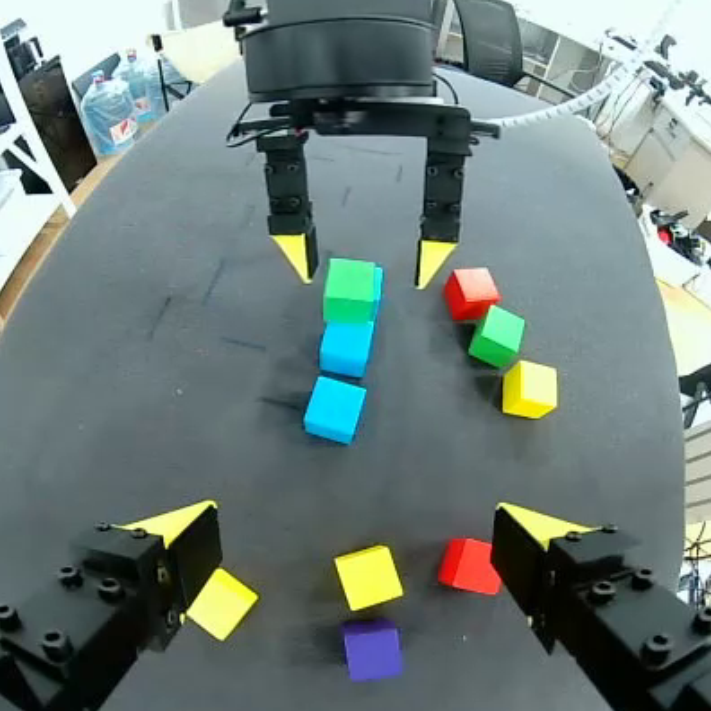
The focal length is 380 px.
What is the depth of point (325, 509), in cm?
22.7
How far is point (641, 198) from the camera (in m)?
1.360
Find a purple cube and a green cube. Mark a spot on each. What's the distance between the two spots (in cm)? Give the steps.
Purple cube: at (370, 640), depth ≈ 16.9 cm
Green cube: at (494, 345), depth ≈ 25.5 cm
Offset across the image ≈ 18.8 cm
Depth offset = 25.5 − 16.9 = 8.6 cm
Straight-line distance = √(offset across the image² + depth offset²) = √(18.8² + 8.6²) = 20.7 cm
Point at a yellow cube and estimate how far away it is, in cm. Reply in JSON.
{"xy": [367, 573], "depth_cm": 18.6}
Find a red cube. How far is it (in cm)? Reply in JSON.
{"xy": [467, 570], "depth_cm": 18.9}
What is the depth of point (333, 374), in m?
0.262
